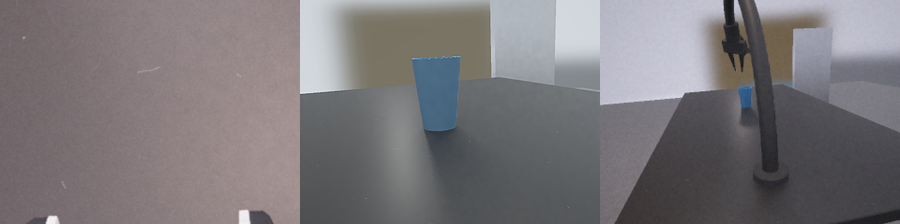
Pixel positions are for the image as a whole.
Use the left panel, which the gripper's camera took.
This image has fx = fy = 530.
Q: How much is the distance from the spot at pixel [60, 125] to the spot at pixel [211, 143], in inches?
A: 3.6 inches
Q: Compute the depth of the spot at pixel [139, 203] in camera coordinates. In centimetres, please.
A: 32.0 centimetres
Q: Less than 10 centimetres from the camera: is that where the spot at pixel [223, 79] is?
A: No
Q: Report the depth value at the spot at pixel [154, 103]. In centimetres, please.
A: 30.4 centimetres
